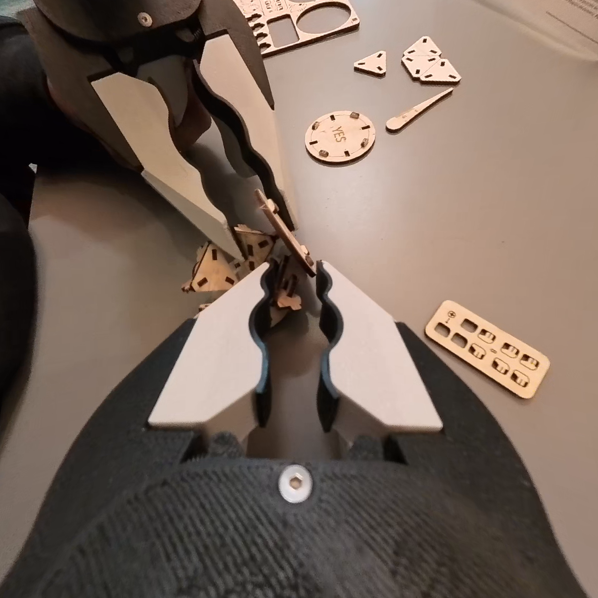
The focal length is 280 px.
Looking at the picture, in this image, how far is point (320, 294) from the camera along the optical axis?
12.8cm

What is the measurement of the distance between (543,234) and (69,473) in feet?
0.743

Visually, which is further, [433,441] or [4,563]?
[4,563]

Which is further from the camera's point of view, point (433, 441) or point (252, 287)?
point (252, 287)

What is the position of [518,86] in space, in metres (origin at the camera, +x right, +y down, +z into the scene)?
(0.162, -0.158, 0.203)

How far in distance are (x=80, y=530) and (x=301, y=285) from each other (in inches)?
5.48

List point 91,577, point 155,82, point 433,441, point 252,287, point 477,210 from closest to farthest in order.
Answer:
point 91,577 < point 433,441 < point 252,287 < point 155,82 < point 477,210

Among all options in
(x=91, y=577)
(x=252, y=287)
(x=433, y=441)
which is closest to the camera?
(x=91, y=577)

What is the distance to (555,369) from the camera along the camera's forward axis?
139 mm

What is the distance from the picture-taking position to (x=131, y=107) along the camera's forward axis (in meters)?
0.125

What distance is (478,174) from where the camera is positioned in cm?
18.3

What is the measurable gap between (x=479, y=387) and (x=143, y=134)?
0.664 feet

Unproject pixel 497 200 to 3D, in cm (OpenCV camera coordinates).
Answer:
(12.4, -6.3, 17.5)

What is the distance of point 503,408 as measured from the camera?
0.449ft

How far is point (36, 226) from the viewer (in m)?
0.226

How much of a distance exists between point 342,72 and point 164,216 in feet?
0.645

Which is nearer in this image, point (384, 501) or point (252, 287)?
point (384, 501)

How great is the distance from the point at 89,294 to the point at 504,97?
0.331 metres

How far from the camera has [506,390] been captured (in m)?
0.139

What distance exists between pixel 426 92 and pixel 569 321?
0.627ft

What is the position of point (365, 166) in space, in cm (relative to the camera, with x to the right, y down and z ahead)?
(4.7, -9.6, 19.9)

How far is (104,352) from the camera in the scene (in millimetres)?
178

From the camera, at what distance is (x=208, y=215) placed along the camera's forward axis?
141mm
